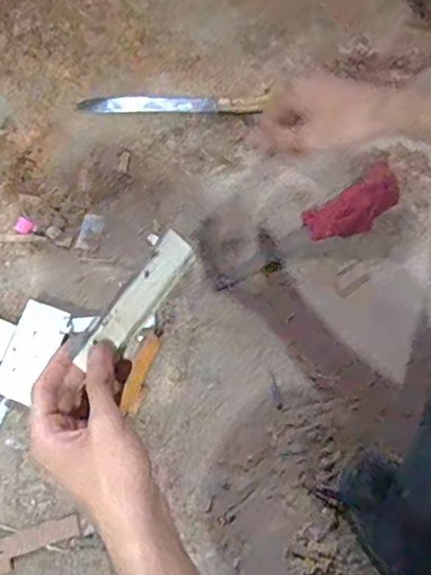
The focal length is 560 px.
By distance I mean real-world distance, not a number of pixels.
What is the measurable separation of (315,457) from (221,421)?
116 mm

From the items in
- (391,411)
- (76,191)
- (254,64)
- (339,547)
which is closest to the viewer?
(339,547)

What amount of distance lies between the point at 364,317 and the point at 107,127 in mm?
453

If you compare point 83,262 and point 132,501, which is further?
point 83,262

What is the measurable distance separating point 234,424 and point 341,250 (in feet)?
0.893

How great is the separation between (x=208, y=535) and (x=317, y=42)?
0.724 metres

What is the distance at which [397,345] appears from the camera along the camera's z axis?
0.724m

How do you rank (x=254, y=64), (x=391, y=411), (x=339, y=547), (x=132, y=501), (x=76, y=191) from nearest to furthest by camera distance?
1. (x=132, y=501)
2. (x=339, y=547)
3. (x=391, y=411)
4. (x=76, y=191)
5. (x=254, y=64)

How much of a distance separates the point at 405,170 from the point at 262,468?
1.498 feet

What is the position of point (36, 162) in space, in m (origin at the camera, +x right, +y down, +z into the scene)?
(-0.259, -0.181, 0.784)

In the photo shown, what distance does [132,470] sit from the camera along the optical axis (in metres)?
0.346

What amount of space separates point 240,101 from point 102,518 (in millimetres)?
665

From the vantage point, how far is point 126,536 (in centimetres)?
32.8

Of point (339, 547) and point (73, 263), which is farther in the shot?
point (73, 263)

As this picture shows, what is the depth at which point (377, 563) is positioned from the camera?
2.027 ft

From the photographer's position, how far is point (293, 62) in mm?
873

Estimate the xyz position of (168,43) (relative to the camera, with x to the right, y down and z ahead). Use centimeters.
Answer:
(-7.8, -39.2, 89.8)

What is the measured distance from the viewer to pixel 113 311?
40.6 centimetres

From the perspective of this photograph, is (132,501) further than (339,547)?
No

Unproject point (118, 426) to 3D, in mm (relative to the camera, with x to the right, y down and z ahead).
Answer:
(-63, 90, 354)

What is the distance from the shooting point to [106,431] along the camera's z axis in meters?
0.349

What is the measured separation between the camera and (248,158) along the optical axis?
0.812 metres

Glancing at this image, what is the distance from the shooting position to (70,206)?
774 millimetres
